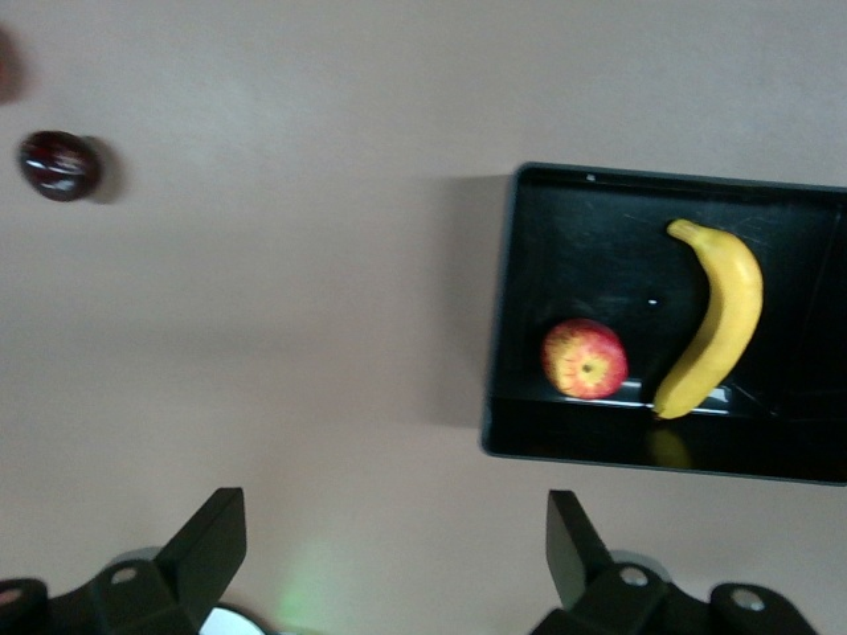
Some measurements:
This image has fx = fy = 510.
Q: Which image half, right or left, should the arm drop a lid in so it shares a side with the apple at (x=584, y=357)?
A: right
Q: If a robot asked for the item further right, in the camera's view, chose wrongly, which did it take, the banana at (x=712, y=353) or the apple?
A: the apple
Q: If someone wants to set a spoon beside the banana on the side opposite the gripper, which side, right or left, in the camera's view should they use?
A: right
